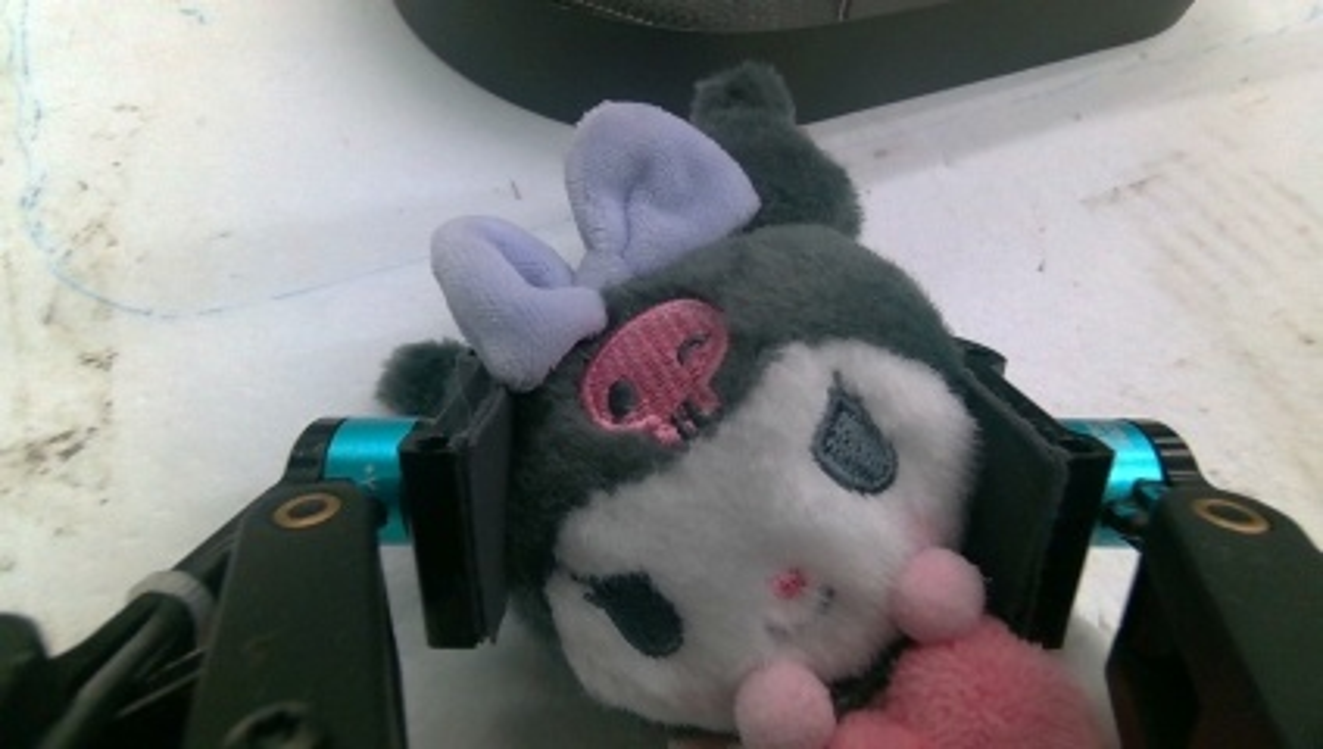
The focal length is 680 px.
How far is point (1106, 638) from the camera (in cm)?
10.3
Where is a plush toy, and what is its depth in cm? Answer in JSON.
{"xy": [728, 366], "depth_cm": 7.9}
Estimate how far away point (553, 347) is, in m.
0.083
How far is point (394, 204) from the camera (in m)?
0.146
